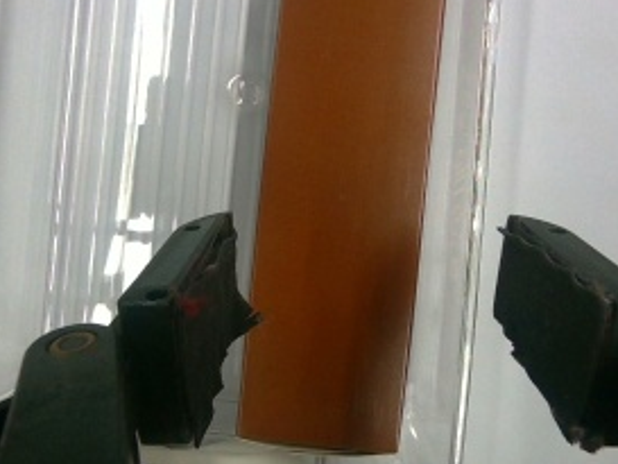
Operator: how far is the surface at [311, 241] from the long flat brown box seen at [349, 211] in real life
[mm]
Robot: 13mm
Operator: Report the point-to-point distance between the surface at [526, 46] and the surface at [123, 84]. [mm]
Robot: 167mm
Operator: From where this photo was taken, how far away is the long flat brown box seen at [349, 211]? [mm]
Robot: 130mm
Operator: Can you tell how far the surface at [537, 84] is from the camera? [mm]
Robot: 198mm
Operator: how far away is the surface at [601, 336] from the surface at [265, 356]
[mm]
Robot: 82mm
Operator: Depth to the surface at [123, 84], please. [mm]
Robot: 207mm
